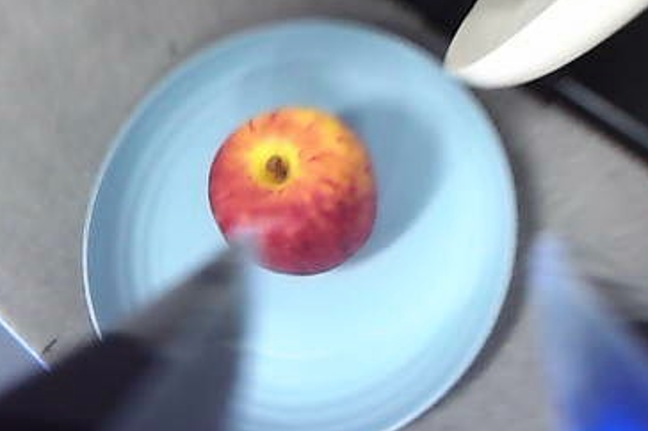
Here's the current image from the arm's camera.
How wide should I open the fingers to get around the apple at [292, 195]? 7.0cm, roughly.
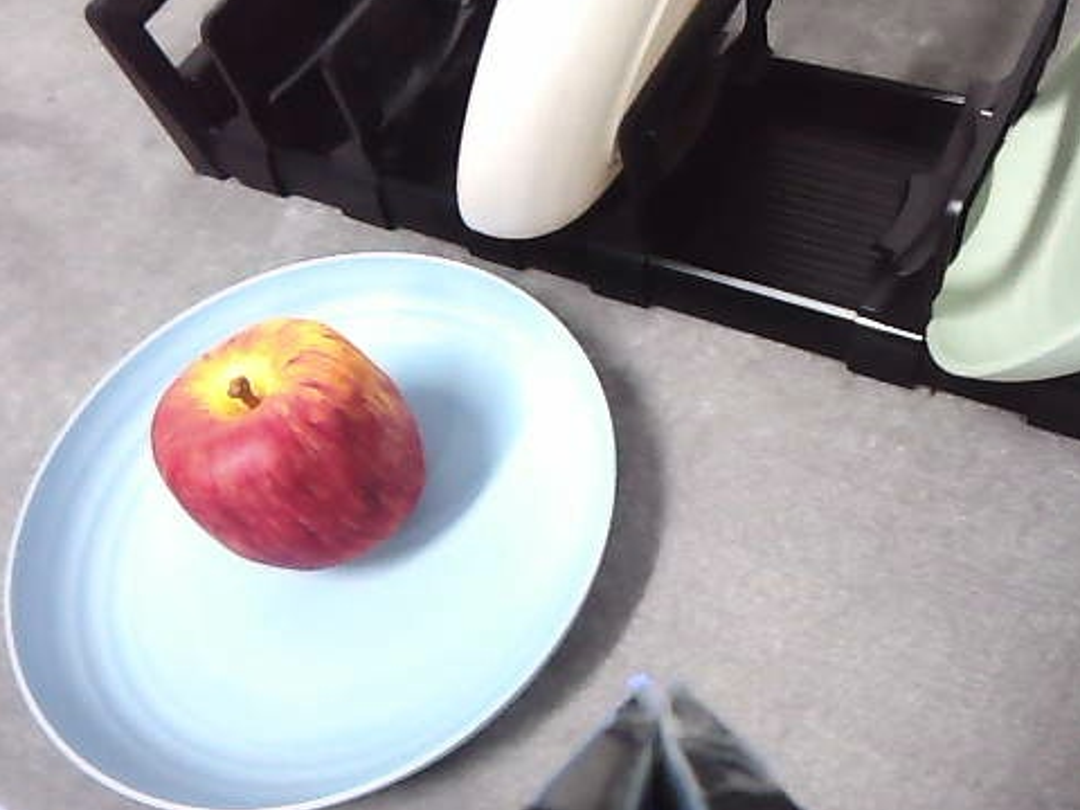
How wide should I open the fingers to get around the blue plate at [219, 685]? 19.8cm, roughly.
